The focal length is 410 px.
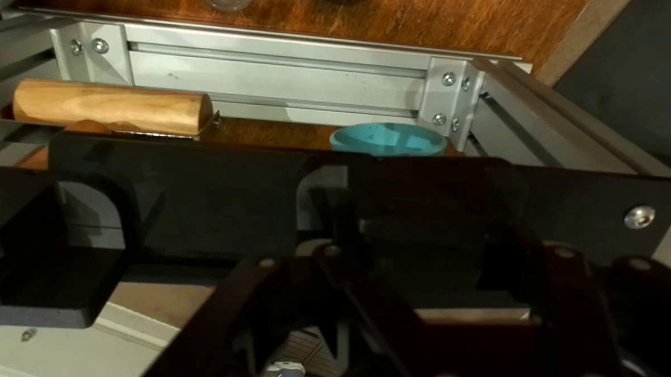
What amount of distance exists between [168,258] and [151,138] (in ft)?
0.197

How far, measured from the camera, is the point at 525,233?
138 millimetres

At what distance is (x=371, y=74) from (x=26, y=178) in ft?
0.949

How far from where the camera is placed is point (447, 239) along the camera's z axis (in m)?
0.144

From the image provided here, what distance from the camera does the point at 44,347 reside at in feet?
4.493

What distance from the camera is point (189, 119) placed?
0.885 feet

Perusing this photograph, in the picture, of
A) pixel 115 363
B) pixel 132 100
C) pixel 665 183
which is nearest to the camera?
pixel 665 183

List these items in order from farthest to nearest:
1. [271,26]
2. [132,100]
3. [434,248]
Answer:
[271,26] > [132,100] > [434,248]

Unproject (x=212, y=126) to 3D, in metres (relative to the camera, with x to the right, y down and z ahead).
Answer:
(-0.083, -0.042, 0.281)

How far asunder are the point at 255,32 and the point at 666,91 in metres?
1.430

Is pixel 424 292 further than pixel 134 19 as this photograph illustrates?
No

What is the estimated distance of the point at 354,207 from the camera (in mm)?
146

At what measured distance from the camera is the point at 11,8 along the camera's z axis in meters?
0.357

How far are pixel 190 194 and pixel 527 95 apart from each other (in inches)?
9.55

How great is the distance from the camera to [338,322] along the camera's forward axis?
0.106 m

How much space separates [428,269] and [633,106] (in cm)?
149.4

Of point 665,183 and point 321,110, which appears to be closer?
point 665,183

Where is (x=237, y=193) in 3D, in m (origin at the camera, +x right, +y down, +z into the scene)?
(-0.044, 0.002, 0.185)

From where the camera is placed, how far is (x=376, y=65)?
0.383 metres

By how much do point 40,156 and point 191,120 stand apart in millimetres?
91

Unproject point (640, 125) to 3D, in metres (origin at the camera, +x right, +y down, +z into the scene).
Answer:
(0.997, -0.206, 1.331)

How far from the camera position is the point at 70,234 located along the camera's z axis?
181 mm
